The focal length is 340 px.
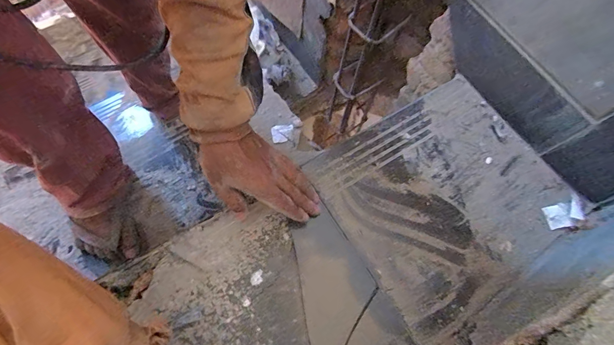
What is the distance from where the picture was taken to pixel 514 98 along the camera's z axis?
0.49 metres

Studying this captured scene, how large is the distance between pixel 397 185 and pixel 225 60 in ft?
0.89

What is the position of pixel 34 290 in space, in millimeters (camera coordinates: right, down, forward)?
(-178, 77, 222)

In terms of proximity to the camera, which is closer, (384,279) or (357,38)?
(384,279)

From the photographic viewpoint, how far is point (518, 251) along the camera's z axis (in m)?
0.44

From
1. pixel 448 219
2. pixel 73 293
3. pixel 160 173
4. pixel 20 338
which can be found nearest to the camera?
pixel 20 338

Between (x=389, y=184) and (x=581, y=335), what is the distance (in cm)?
25.3

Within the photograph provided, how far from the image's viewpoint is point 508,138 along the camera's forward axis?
498mm

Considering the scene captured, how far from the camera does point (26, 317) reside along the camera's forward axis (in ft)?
0.71

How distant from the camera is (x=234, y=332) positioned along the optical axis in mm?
397

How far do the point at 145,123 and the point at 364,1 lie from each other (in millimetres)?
637

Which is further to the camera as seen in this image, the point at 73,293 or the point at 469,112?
the point at 469,112

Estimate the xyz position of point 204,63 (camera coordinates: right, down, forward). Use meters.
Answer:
(-0.097, -0.104, 0.327)

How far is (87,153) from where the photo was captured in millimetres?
538

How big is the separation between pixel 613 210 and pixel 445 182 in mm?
198

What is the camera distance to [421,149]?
1.593 ft

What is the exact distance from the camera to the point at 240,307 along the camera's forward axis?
1.333ft

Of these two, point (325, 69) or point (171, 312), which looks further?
point (325, 69)

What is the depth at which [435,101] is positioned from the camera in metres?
0.52

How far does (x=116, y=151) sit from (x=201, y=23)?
354 millimetres

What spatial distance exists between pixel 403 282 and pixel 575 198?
0.26 meters

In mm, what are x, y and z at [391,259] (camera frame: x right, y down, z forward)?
(105, 108, 429)

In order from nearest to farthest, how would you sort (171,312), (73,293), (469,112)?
(73,293) < (171,312) < (469,112)
